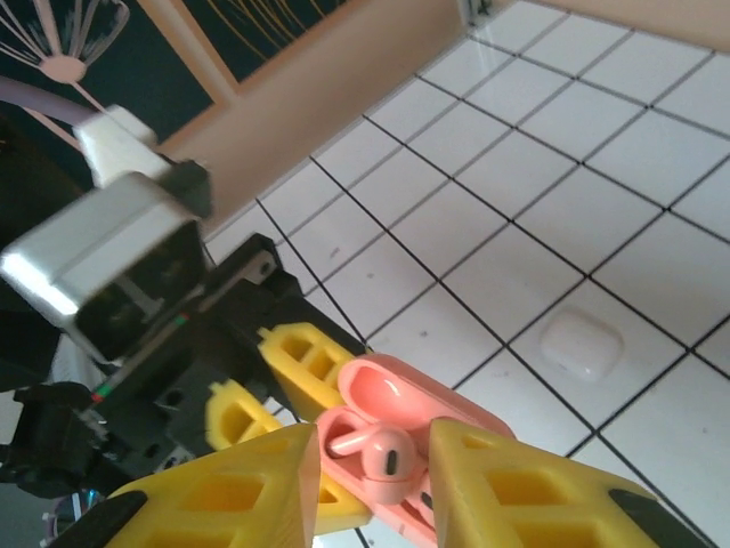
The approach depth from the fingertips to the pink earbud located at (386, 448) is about 1.9 cm.
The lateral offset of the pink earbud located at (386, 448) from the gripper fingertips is 0.4 cm to the right.
